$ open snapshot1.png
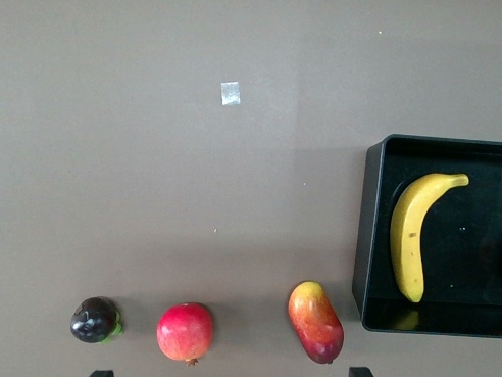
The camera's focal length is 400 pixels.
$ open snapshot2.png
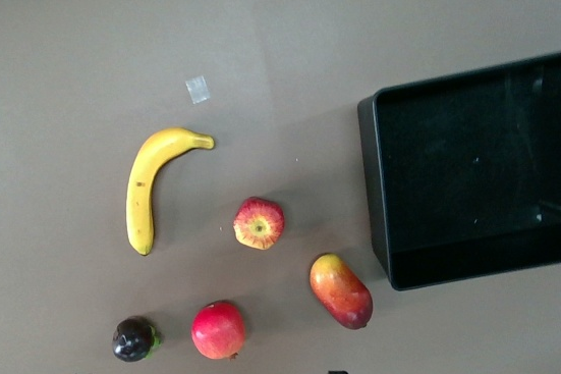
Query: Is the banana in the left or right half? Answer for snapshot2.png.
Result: Left.
